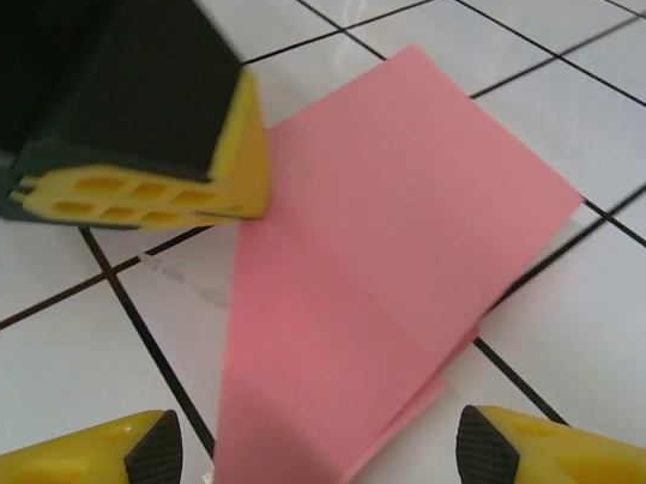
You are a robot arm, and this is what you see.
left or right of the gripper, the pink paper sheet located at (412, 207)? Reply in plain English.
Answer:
Pretty sure it's right.
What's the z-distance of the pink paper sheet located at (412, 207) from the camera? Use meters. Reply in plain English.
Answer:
Depth: 0.162 m.
